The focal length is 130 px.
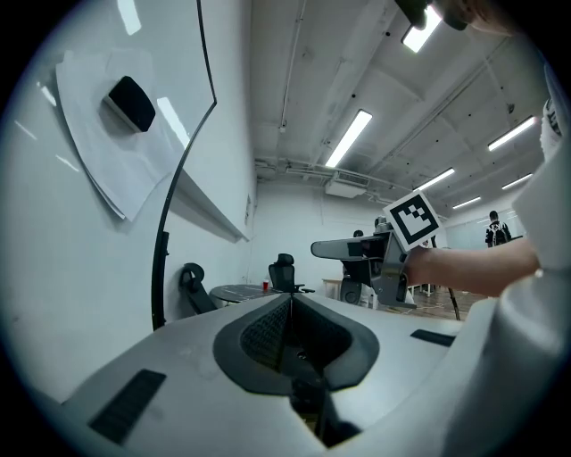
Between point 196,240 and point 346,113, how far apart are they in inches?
104.81

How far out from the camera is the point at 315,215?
336.7cm

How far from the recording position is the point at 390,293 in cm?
15.6

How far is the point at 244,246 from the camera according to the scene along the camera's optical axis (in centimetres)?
268.3

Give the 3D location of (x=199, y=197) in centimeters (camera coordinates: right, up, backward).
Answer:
(-61.8, 21.7, -82.7)

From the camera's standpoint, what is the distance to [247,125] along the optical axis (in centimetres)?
153.7

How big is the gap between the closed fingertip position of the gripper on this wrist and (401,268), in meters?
0.137

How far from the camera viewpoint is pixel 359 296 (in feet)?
5.238

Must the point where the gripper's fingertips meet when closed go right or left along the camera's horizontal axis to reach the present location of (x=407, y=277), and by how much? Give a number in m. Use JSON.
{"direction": "right", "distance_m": 0.164}

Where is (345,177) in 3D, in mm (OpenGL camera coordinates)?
(1307, 1183, -2837)

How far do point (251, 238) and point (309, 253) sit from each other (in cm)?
138.1

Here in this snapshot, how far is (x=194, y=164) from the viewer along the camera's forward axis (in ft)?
1.996

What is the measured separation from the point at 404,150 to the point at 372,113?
59.66 inches

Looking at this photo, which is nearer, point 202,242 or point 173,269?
point 173,269

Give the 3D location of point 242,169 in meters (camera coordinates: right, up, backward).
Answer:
(-0.627, 0.814, -1.695)

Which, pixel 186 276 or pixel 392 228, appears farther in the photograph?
pixel 186 276

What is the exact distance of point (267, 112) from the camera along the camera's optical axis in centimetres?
158.5

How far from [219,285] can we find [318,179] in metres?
3.317

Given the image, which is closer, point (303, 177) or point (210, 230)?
point (210, 230)

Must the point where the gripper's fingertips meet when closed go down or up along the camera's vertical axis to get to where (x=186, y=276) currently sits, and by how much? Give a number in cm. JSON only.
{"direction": "down", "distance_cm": 28.2}

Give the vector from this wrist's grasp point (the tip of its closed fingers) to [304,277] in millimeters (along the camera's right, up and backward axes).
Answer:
(363, -1049, -2856)

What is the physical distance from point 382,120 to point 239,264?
12.446ft

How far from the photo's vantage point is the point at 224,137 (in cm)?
92.8

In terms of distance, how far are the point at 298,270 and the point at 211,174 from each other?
104.02 inches

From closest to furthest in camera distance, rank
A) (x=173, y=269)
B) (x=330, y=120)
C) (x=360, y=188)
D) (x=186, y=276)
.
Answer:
(x=173, y=269), (x=186, y=276), (x=330, y=120), (x=360, y=188)

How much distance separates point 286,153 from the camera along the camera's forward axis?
2650mm

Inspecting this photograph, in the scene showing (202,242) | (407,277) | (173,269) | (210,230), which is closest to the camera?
(407,277)
